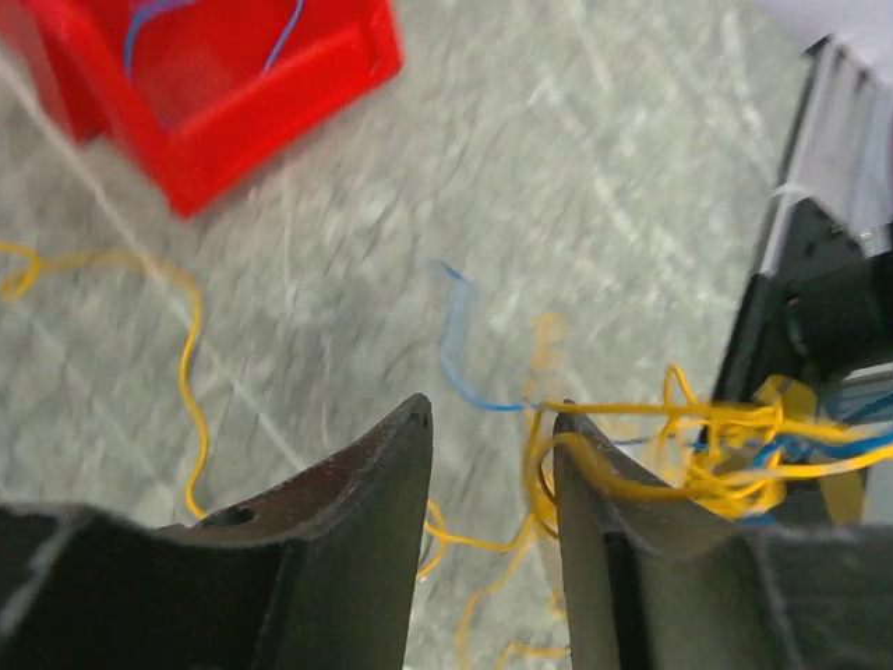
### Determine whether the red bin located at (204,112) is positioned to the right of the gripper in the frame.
No

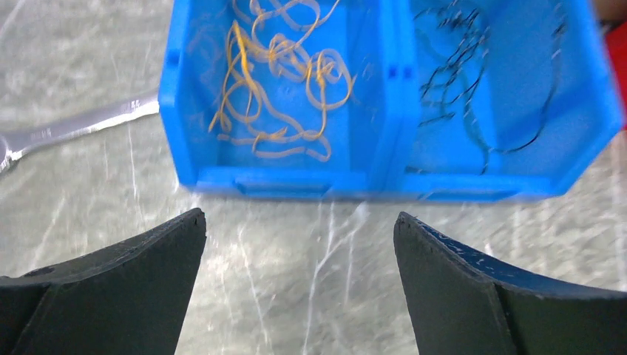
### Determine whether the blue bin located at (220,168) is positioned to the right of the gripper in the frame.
No

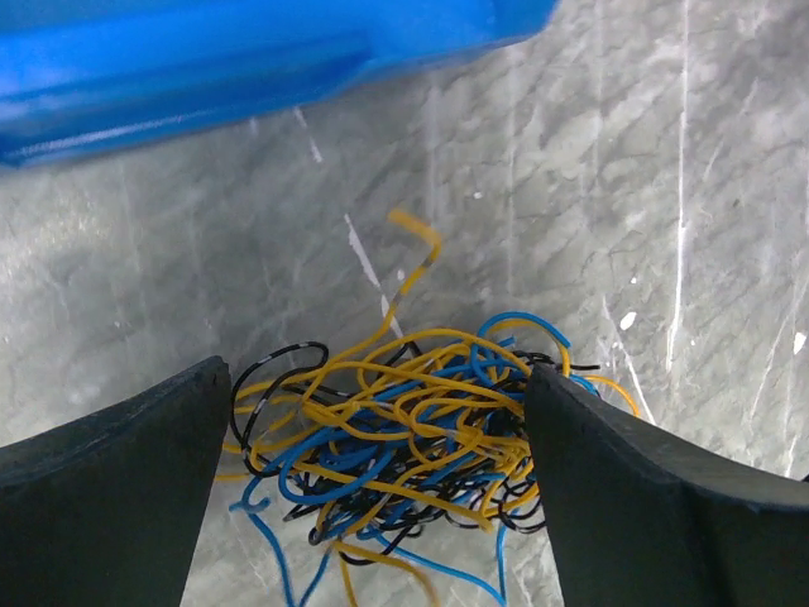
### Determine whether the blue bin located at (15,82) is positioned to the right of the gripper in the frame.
No

